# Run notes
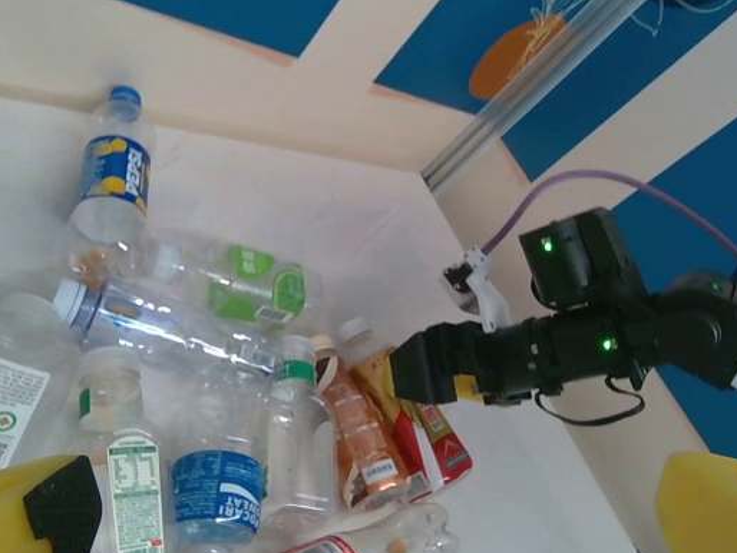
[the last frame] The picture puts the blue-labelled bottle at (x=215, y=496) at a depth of 36 cm.
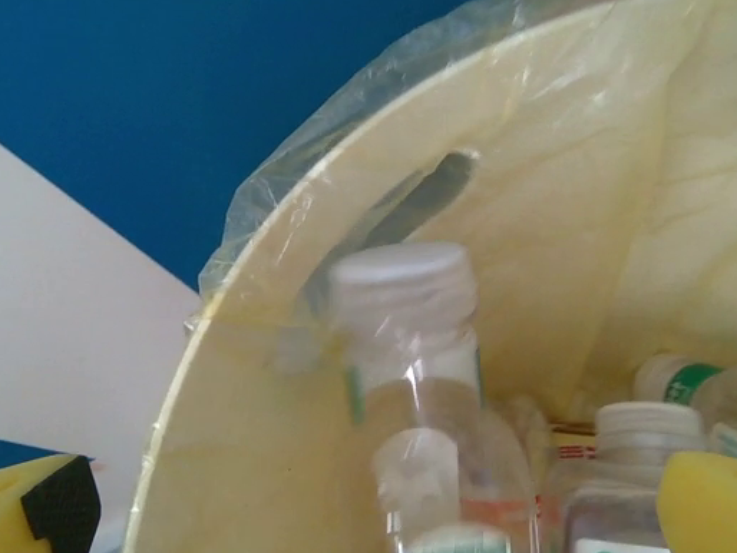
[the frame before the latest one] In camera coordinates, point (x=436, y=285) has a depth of 79 cm.
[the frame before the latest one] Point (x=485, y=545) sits 57 cm from the camera.
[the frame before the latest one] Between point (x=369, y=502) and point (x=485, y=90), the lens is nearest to point (x=369, y=502).
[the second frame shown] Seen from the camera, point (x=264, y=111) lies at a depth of 17 cm.
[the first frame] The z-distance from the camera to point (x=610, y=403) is 82 cm.
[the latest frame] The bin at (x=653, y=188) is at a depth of 19 cm.
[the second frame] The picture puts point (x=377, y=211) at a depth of 16 cm.
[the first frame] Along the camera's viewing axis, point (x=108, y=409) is 37 cm out.
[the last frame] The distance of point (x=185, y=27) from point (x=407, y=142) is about 6 cm.
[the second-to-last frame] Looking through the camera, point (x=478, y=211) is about 96 cm away.
